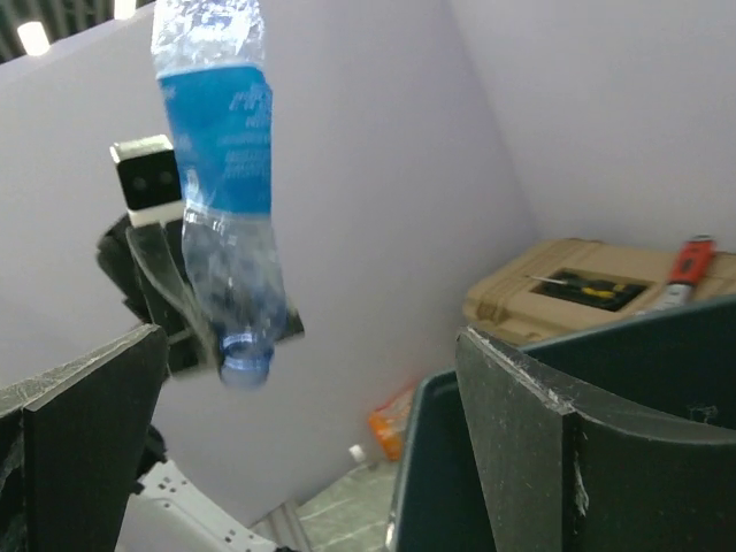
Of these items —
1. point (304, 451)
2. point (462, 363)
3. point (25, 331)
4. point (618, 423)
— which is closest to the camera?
point (618, 423)

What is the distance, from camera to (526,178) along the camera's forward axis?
3.366 feet

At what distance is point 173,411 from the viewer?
0.84 m

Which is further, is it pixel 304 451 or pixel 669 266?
pixel 304 451

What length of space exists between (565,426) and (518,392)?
19mm

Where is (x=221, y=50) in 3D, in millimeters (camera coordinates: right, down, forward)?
(-61, -93, 201)

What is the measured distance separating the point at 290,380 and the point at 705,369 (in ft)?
2.14

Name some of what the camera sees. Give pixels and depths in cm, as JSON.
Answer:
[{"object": "held bottle", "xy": [219, 196], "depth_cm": 21.4}, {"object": "bin", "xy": [684, 345], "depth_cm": 42.3}]

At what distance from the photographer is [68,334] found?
77.9 cm

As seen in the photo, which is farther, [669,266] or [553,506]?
[669,266]

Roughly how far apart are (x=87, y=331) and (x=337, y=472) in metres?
0.53

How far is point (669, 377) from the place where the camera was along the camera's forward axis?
0.44 metres

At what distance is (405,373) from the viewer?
3.300 ft

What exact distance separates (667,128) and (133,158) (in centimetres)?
71.0

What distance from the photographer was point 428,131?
0.95 m

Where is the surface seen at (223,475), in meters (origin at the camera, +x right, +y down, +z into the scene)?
(-0.264, 0.363, 0.889)

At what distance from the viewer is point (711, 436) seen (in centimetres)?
6.7

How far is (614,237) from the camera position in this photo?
911 mm
